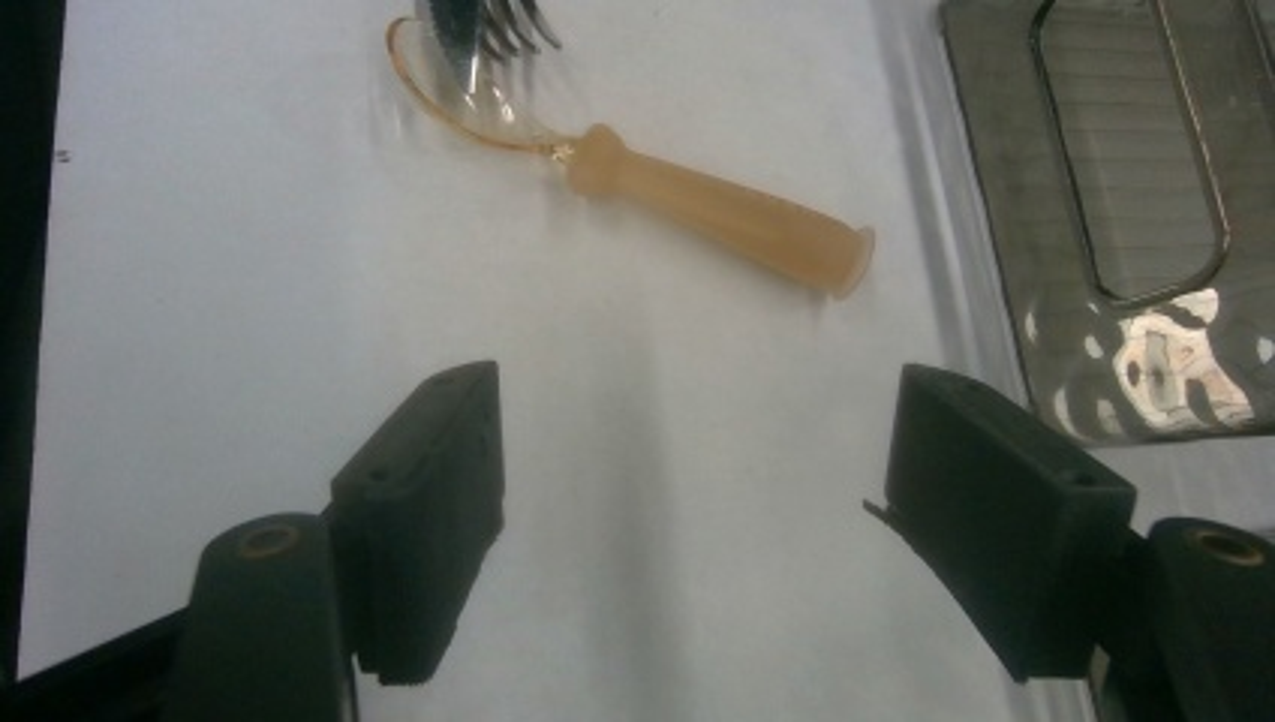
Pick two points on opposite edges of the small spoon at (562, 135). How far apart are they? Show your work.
Real size ~ 13.5 cm
Endpoints: (393, 56), (861, 276)
Size in pixels = sqrt((861 - 393)**2 + (276 - 56)**2) = 517 px
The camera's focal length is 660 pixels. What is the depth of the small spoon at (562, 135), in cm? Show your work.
Depth = focal length * real size / size in pixels = 660 * 13.5 / 517 = 17.2 cm
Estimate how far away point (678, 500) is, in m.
0.162
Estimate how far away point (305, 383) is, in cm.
14.7
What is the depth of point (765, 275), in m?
0.179
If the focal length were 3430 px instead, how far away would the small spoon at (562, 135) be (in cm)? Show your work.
Depth = focal length * real size / size in pixels = 3430 * 13.5 / 517 = 89.6 cm
